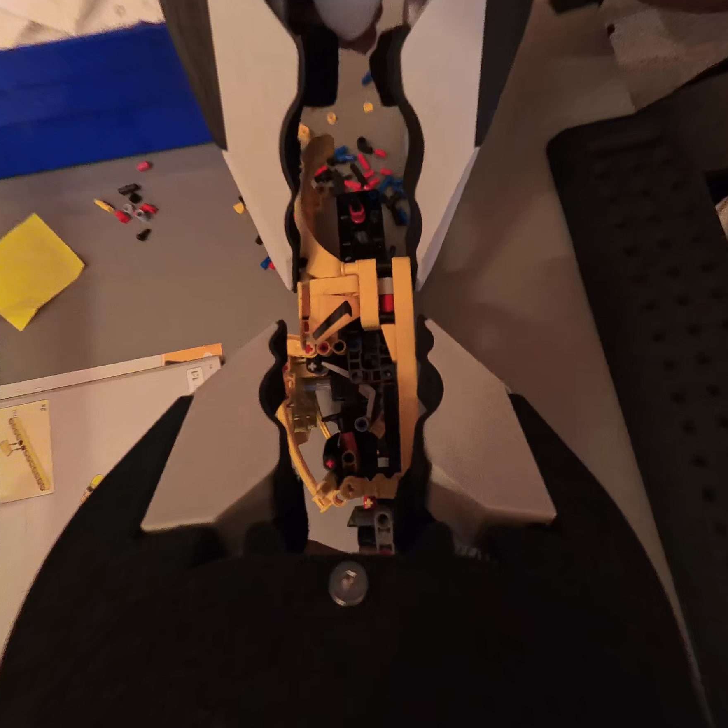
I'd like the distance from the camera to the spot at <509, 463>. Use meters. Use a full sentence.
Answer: Seen from the camera, the spot at <509, 463> lies at a depth of 0.075 m.
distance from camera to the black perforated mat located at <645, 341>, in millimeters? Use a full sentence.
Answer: Relative to the camera, the black perforated mat located at <645, 341> sits at a depth of 240 mm.
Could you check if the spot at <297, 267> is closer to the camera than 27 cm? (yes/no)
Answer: yes
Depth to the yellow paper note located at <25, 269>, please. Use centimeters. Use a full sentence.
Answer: From the lens, the yellow paper note located at <25, 269> is about 27.7 cm away.
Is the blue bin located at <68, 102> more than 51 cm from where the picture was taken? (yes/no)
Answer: no
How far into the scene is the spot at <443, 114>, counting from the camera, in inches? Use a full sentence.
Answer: Relative to the camera, the spot at <443, 114> sits at a depth of 4.2 in.
